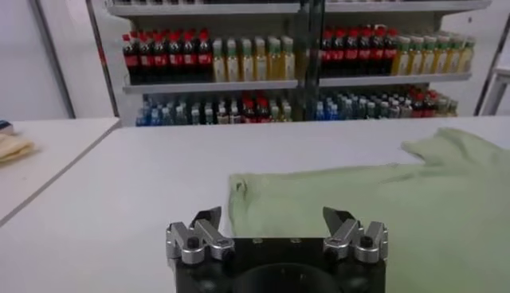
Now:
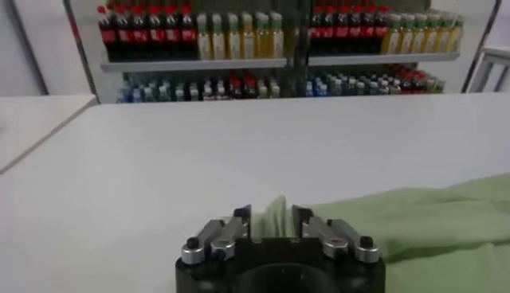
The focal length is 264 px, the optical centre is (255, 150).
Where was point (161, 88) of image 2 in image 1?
[178, 108]
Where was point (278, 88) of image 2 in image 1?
[289, 108]
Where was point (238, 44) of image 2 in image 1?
[251, 67]
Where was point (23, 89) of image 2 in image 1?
[53, 111]
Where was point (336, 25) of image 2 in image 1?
[346, 48]
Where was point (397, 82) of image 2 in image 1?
[408, 102]
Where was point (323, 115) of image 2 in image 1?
[329, 139]
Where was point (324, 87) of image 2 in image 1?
[335, 107]
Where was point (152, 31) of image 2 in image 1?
[171, 56]
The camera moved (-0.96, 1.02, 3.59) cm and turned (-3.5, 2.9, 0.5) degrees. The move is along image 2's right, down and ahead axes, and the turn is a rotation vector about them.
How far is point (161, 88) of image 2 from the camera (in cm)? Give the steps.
In image 1: (178, 108)
Lens distortion: small
Without the rotation = (178, 108) rotated by (3.5, -2.9, -0.5) degrees = (162, 91)
Disparity in y = 91 − 88 = 3 px, too small to triangulate
Depth ≈ 134.6 cm
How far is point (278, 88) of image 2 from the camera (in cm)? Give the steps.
In image 1: (289, 108)
Lens distortion: small
Without the rotation = (289, 108) rotated by (3.5, -2.9, -0.5) degrees = (275, 91)
Disparity in x = 275 − 278 = -3 px, too small to triangulate
Depth ≈ 140.9 cm
